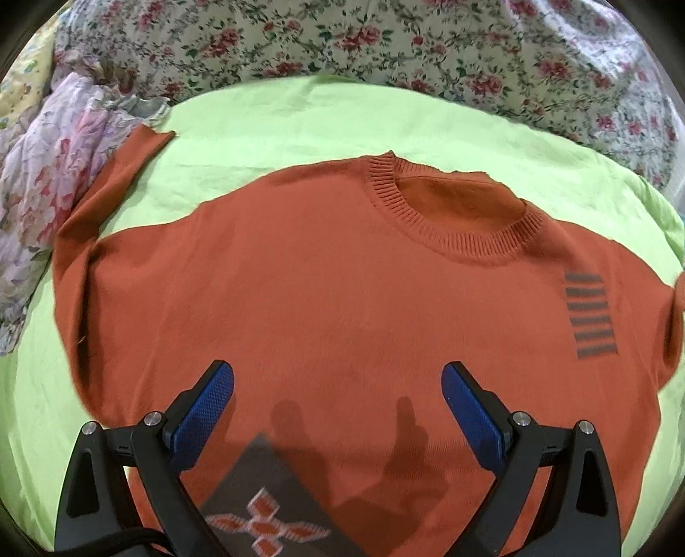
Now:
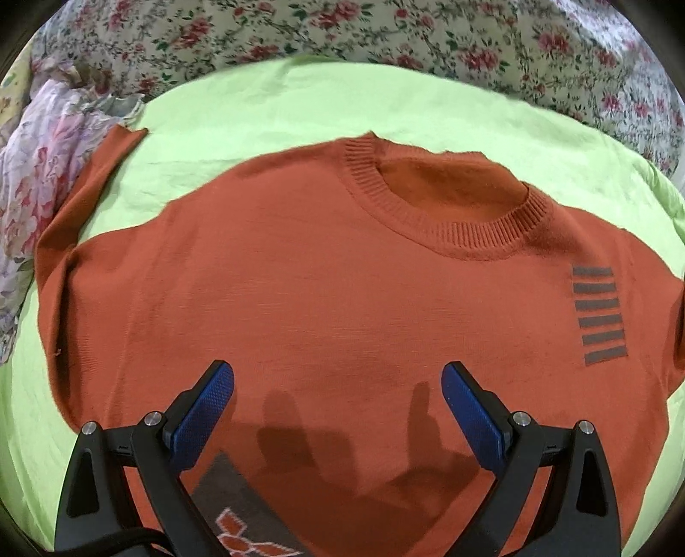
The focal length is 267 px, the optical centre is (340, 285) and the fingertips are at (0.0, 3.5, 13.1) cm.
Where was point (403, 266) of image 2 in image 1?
[420, 269]
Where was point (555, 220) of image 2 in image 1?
[549, 233]
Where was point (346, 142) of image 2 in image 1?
[370, 159]
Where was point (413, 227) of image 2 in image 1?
[427, 236]
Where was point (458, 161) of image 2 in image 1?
[465, 180]
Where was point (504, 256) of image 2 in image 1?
[505, 263]
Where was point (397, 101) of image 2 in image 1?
[410, 123]
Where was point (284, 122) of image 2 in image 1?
[309, 137]
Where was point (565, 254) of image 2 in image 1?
[559, 262]
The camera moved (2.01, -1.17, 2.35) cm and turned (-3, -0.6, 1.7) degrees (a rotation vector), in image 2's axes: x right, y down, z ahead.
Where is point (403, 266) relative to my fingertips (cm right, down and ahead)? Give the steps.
Same point in image 1: (420, 269)
Lens distortion: small
Corrected for the turn = (420, 269) rotated by (3, 0.6, -1.7) degrees = (423, 252)
Parallax in x = 423 − 403 = 20 px
Pixels from centre = 423 − 340 = 83 px
Depth = (focal length × move right − pixels from centre × move ahead) ÷ parallax = (267 × 2.01 − 83 × 2.35) ÷ 20 = (536.67 − 195.05) ÷ 20 = 341.62 ÷ 20 = 17.1 cm
Right of the camera = (x − centre x) × depth ÷ focal length = (403 − 340) × 17.1 ÷ 267 = 4.0 cm
Down from the camera = (y − centre y) × depth ÷ focal length = (266 − 285) × 17.1 ÷ 267 = -1.2 cm
Offset = (right, down, depth) − fingertips = (4.0, -1.2, 17.1) − (0.0, 3.5, 13.1) = (4.0, -4.7, 4.0) cm
Would closing now pinch that exact spot? no
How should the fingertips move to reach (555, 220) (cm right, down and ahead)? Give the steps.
Same point in image 1: (549, 233)
Lens distortion: too large to triangulate
Depth ≈ 15.1 cm
Right of the camera ≈ 16.5 cm
Down from the camera ≈ -5.0 cm
Offset = (right, down, depth) − fingertips = (16.5, -5.0, 15.1) − (0.0, 3.5, 13.1) = (16.5, -8.5, 2.0) cm
Would closing now pinch that exact spot? no
